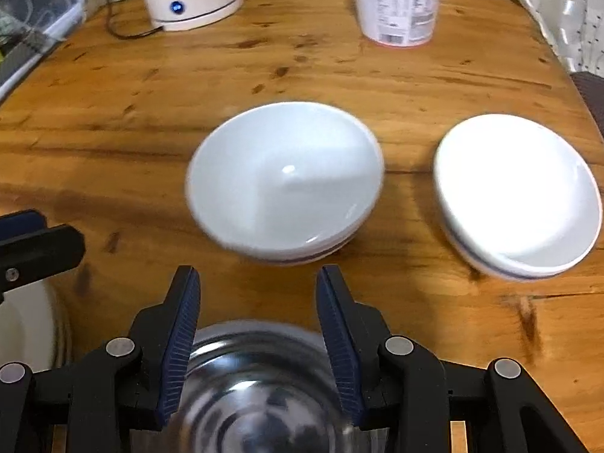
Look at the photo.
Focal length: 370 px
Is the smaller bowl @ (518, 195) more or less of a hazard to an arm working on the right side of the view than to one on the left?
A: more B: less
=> A
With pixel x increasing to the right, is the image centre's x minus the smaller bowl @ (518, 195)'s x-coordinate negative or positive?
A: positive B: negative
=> B
